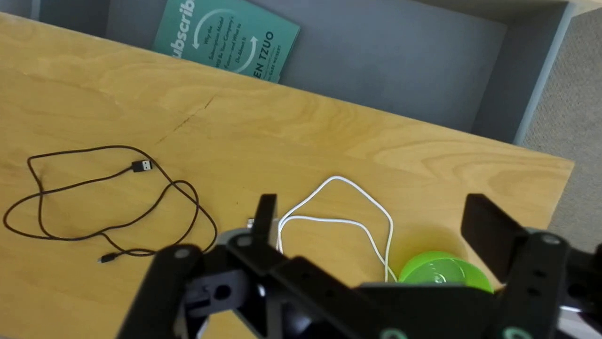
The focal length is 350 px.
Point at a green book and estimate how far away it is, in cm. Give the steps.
Position in the image: (224, 34)
Endpoints: (163, 16), (290, 49)
Size in pixels = sqrt((290 - 163)**2 + (49 - 16)**2) = 131 px
Real size ~ 23.6 cm
Distance = focal length * real size / size in pixels = 350 * 23.6 / 131 = 63.1 cm
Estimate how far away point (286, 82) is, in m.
0.651
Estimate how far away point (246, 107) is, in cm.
44.7
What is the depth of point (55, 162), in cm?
48.0
